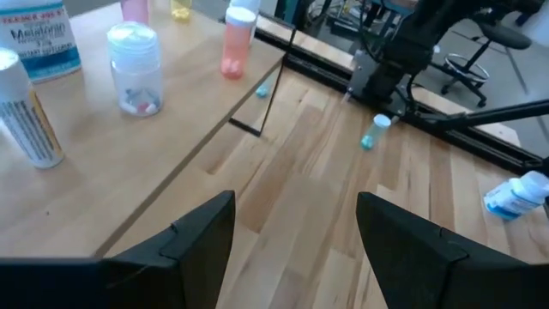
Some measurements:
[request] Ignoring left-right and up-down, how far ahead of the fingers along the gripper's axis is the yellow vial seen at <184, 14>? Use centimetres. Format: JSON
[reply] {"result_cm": 27.0}
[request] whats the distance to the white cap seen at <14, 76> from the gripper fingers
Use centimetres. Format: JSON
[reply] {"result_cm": 14.5}
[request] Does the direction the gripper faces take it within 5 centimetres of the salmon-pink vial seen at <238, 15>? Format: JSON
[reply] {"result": false}
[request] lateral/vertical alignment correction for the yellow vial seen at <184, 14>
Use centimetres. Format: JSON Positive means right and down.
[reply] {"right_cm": -12.1, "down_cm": -10.3}
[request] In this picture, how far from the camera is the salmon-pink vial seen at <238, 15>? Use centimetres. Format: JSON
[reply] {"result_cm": 24.0}
